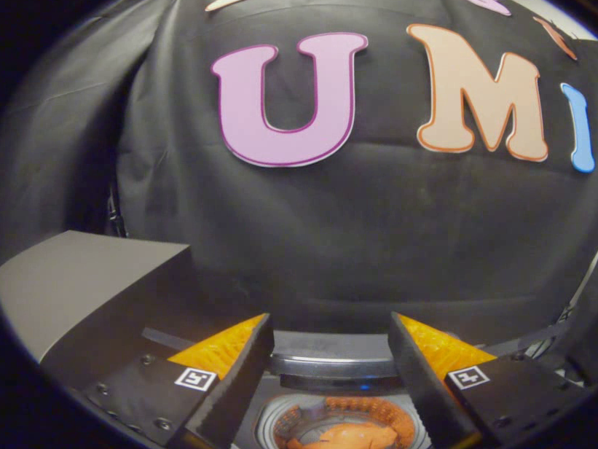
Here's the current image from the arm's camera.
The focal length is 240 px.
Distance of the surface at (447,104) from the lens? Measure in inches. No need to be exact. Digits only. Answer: 11
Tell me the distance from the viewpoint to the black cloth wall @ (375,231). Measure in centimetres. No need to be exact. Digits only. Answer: 42
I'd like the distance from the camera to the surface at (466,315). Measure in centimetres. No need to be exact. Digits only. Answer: 43
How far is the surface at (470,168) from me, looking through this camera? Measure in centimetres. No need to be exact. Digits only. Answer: 32
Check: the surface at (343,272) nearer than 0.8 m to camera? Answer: Yep.
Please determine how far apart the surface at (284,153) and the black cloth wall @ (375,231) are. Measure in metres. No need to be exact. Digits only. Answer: 0.23
